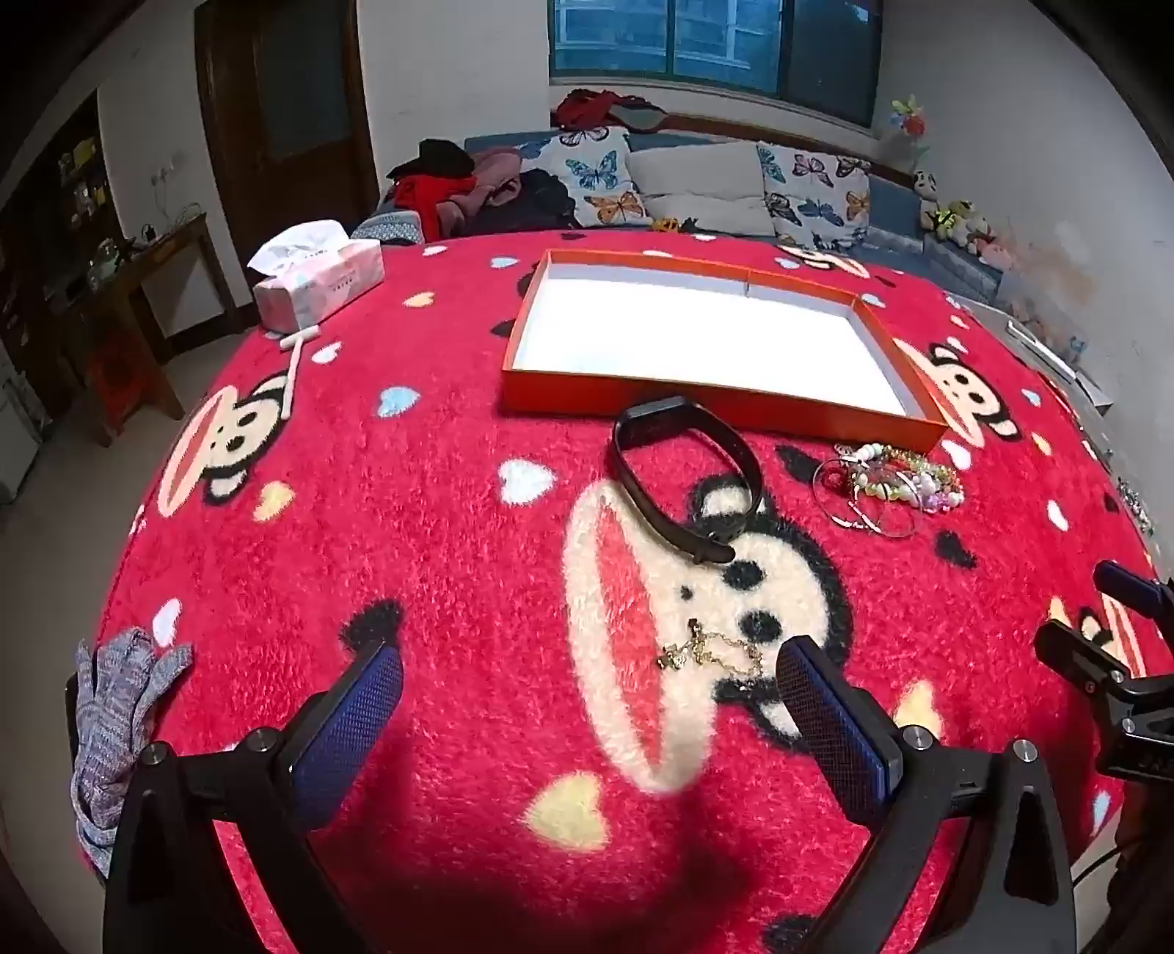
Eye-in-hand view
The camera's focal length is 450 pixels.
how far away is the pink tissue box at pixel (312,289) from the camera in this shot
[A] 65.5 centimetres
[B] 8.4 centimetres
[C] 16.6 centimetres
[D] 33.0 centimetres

D

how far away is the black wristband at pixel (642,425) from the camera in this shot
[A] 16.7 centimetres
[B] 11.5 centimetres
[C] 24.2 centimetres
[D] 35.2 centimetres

C

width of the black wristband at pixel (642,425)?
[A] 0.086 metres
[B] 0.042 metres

A

